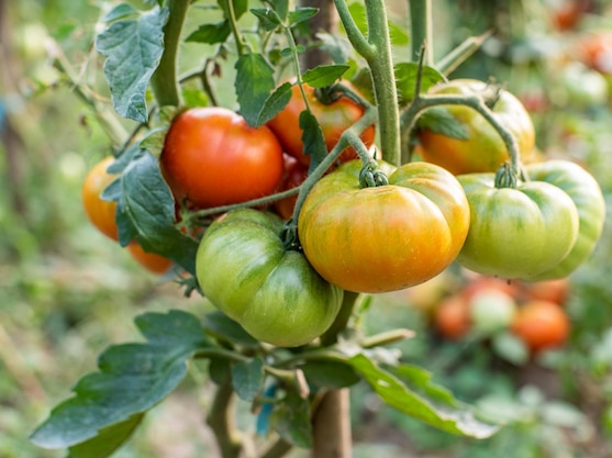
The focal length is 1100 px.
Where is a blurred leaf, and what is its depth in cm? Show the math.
Pixel: (123, 384)
Edge pixels: (42, 446), (196, 319)
Span in pixels = sqrt((196 - 42)**2 + (446 - 319)**2) = 200 px
Actual span ~ 12.1 cm
Depth = focal length * actual span / span in pixels = 1100 * 12.1 / 200 = 66.5 cm
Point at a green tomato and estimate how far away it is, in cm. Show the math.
Pixel: (264, 280)
Edge pixels: (208, 229), (322, 333)
Span in pixels = sqrt((322 - 208)**2 + (333 - 229)**2) = 154 px
Actual span ~ 8.0 cm
Depth = focal length * actual span / span in pixels = 1100 * 8.0 / 154 = 57.1 cm
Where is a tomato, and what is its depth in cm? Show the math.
Pixel: (384, 226)
Edge pixels: (300, 237), (467, 213)
Span in pixels = sqrt((467 - 300)**2 + (237 - 213)**2) = 169 px
Actual span ~ 8.3 cm
Depth = focal length * actual span / span in pixels = 1100 * 8.3 / 169 = 54.0 cm
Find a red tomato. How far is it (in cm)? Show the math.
Pixel: (220, 158)
Edge pixels: (163, 151), (282, 167)
Span in pixels = sqrt((282 - 163)**2 + (167 - 151)**2) = 120 px
Actual span ~ 6.7 cm
Depth = focal length * actual span / span in pixels = 1100 * 6.7 / 120 = 61.4 cm
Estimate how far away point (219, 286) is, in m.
0.574
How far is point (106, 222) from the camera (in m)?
0.667
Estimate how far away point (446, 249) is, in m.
0.552
